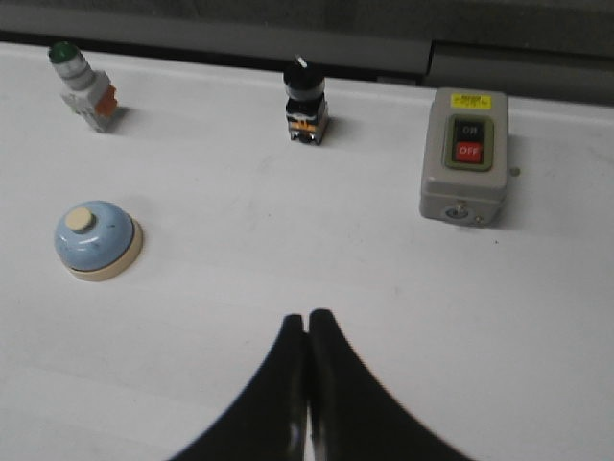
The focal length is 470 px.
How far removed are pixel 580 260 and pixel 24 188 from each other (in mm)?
470

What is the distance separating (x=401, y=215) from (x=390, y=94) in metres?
0.143

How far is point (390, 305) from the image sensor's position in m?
0.345

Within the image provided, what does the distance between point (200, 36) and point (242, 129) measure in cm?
11.9

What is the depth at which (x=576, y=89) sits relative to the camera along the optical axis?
0.439m

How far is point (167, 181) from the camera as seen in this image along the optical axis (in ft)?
1.398

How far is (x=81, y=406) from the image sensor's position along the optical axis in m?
0.321

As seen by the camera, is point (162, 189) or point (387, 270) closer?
point (387, 270)

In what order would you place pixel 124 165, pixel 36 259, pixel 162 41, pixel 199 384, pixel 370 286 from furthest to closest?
pixel 162 41, pixel 124 165, pixel 36 259, pixel 370 286, pixel 199 384

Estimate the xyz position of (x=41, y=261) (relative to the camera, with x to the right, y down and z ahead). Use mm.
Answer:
(-214, 34, 388)

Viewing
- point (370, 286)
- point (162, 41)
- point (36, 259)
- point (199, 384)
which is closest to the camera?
point (199, 384)

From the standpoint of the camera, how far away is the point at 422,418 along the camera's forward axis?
302mm

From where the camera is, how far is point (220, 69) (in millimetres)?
505

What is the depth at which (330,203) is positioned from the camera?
400 mm

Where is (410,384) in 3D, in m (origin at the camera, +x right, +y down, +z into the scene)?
(0.070, 0.109, 0.313)

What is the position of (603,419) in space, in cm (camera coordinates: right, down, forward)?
(18.5, 12.3, 29.3)

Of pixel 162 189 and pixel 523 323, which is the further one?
pixel 162 189

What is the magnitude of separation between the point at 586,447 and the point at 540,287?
105mm

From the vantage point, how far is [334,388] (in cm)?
7.8

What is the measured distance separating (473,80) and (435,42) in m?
0.055

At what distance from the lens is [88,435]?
1.019ft

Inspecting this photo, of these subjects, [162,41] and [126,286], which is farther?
[162,41]

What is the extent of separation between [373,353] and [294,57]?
0.312m
